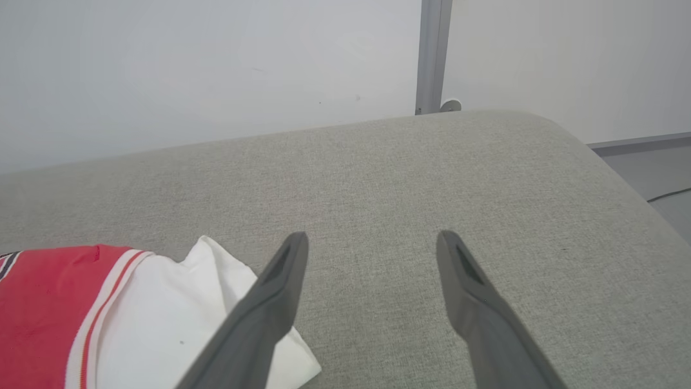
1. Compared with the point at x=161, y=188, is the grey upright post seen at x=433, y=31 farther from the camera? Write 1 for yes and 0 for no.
1
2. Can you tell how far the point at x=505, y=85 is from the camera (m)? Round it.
0.62
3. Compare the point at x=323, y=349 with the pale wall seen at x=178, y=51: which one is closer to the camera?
point at x=323, y=349
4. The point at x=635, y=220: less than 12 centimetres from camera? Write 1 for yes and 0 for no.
0
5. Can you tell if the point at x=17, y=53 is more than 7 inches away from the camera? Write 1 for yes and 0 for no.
1
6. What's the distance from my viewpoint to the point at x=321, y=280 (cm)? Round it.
23
